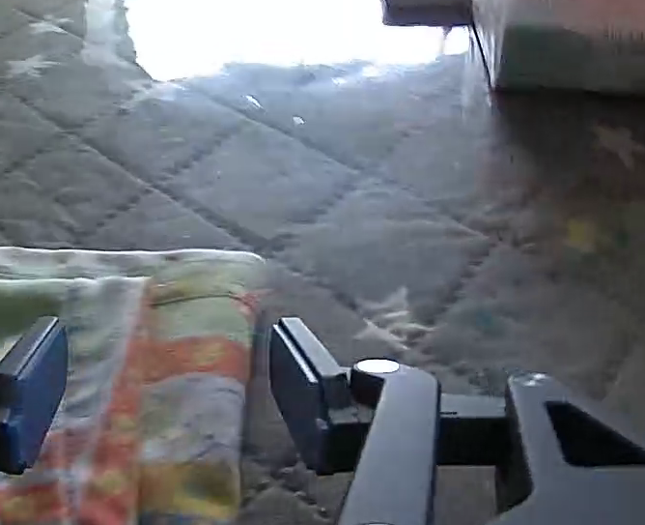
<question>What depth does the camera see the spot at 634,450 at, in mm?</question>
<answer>75</answer>
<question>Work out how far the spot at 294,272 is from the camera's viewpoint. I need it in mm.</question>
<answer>216</answer>
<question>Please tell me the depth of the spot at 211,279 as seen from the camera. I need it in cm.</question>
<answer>19.8</answer>
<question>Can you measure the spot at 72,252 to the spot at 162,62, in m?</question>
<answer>0.133</answer>
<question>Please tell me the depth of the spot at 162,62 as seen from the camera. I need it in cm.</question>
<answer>30.8</answer>
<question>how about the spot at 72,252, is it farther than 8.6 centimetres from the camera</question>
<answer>Yes.</answer>
